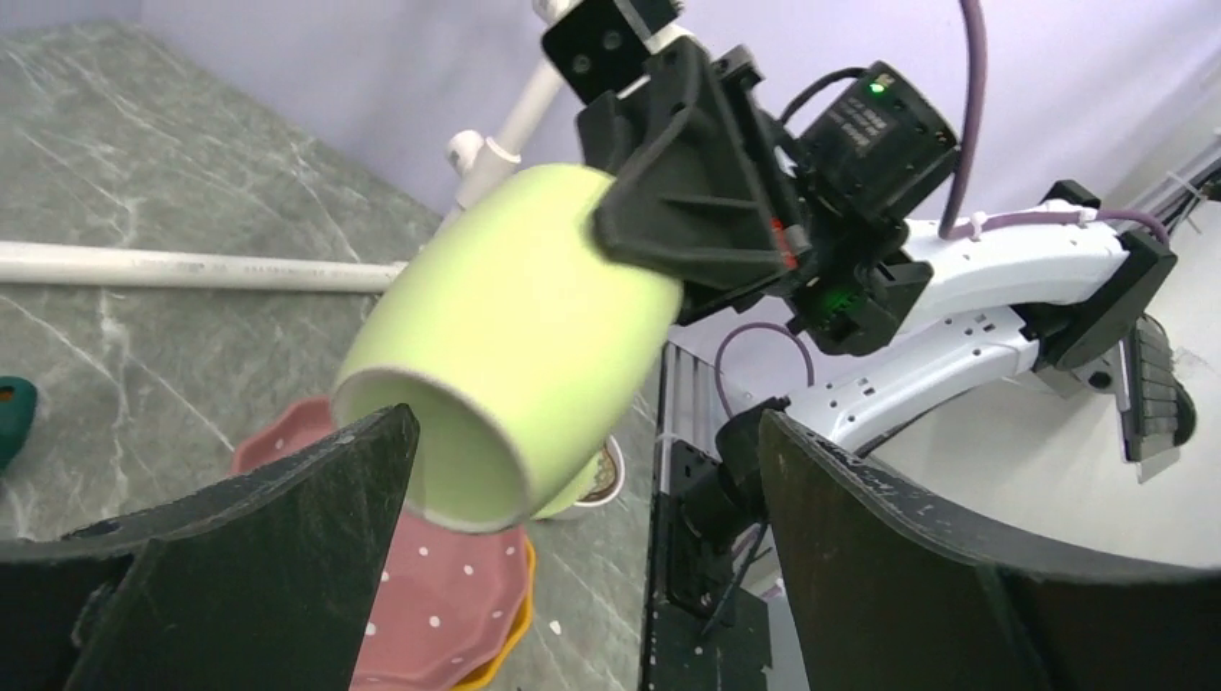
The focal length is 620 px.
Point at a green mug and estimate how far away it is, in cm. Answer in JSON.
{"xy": [510, 339], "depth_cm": 14.6}
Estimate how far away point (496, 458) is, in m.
0.157
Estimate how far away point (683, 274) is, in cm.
19.4
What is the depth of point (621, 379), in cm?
16.9
